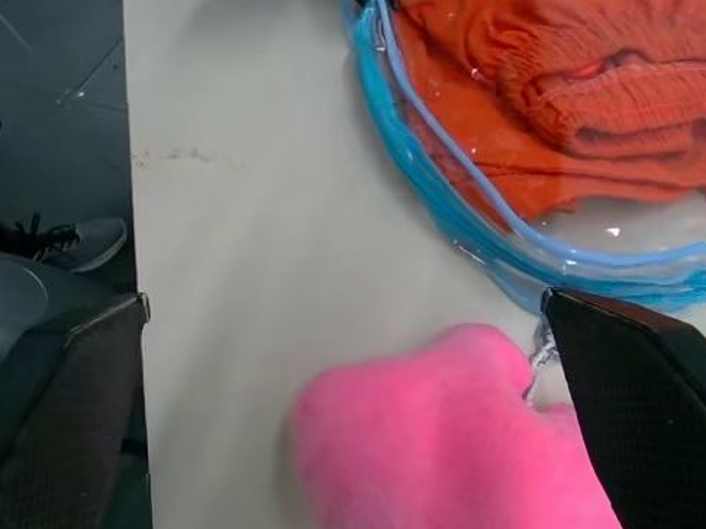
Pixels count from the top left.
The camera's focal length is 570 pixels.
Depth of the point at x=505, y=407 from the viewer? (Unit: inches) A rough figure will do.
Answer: 6 in from the camera.
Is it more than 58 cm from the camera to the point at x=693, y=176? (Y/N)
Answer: N.
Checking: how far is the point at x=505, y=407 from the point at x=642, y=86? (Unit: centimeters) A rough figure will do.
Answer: It comes to 16 cm.
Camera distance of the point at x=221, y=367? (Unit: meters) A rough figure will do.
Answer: 0.21 m, roughly.
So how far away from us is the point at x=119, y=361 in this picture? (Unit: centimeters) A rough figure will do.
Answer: 9 cm or so.
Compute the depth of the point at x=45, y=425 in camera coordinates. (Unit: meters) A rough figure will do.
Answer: Somewhere near 0.06 m.
